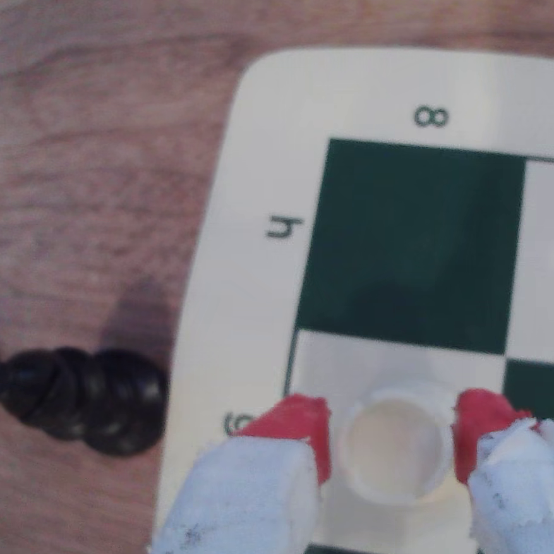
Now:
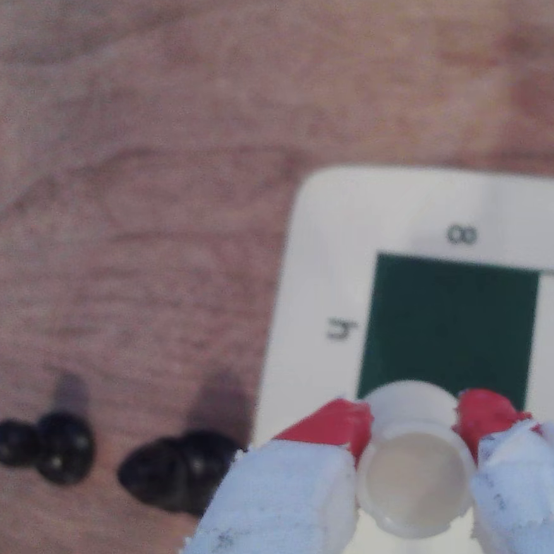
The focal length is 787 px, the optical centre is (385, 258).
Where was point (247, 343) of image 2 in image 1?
[173, 248]
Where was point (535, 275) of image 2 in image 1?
[520, 162]
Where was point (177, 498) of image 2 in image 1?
[64, 415]
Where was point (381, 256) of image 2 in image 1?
[334, 143]
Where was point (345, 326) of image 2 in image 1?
[289, 223]
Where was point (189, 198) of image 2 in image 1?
[121, 92]
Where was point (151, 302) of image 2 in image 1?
[71, 208]
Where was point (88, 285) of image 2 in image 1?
[7, 193]
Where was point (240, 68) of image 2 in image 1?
out of view
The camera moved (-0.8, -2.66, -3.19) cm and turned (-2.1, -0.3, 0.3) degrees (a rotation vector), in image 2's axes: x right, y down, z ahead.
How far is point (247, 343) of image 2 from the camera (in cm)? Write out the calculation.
Match in image 1: (173, 248)
Lens distortion: too large to triangulate
Estimated depth ~ 17.7 cm
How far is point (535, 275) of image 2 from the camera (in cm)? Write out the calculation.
Match in image 1: (520, 162)
Lens distortion: small
With the camera's turn undone = (520, 162) rotated by (2.1, 0.3, -0.3) degrees = (524, 132)
Shift in y = 132 - 275 = -143 px
Pixels from centre = 132 - 258 = -126 px
Depth = (focal length * move down - pixels from centre * move ahead) / shift = (787 * (-2.66) - (-126) * (-3.19)) / (-143) = (-2093.42 - 401.94) / (-143) = -2495.36 / (-143) = 17.5 cm
